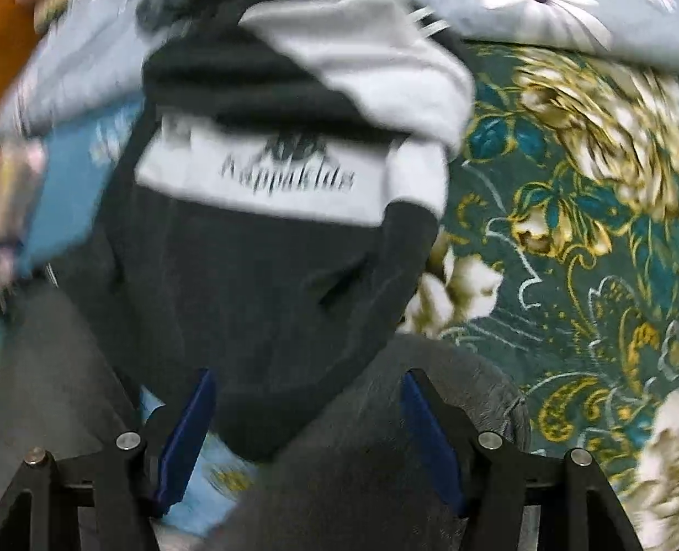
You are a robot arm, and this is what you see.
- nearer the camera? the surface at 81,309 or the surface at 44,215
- the surface at 81,309
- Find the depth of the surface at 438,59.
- approx. 234 millimetres
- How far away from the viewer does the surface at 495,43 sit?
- approx. 291 millimetres
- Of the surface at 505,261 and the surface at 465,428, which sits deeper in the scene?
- the surface at 505,261
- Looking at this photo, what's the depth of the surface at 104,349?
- approx. 242 millimetres
